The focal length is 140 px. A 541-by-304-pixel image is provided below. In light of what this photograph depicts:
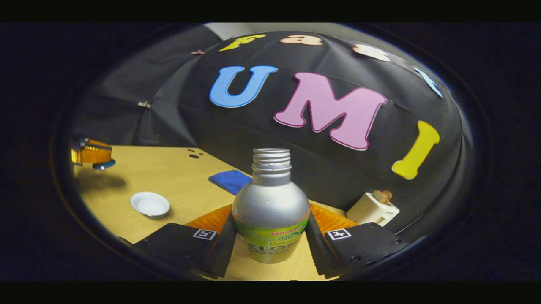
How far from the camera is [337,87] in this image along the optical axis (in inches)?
15.41

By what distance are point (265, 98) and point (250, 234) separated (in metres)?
0.51

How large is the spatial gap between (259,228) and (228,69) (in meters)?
0.65

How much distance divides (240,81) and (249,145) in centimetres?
32.4

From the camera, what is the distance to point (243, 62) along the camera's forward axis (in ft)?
1.47

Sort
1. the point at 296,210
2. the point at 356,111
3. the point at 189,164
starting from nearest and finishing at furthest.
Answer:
1. the point at 296,210
2. the point at 356,111
3. the point at 189,164

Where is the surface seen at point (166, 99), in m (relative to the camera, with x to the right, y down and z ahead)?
(-0.499, -0.305, 0.432)

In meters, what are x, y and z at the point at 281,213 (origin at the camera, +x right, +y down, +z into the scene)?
(0.007, 0.043, 0.082)

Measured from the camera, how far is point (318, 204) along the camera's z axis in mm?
541

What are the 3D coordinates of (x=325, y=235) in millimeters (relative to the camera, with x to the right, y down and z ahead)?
(36, 61, 70)

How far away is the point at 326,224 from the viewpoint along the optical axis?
86 mm

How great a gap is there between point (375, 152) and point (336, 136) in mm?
182

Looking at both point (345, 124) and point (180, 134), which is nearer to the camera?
point (345, 124)

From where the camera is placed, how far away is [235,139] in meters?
0.58

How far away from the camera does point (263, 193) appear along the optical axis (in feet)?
0.29

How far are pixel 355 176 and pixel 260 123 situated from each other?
0.45 meters

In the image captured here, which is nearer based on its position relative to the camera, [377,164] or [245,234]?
[245,234]

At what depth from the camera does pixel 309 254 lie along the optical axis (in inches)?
9.12

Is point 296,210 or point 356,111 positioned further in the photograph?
point 356,111

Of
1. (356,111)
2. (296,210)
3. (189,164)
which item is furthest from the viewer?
(189,164)

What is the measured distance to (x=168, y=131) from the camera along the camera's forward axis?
517 millimetres

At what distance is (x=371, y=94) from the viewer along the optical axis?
351 millimetres

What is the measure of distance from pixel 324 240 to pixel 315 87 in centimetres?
51.3
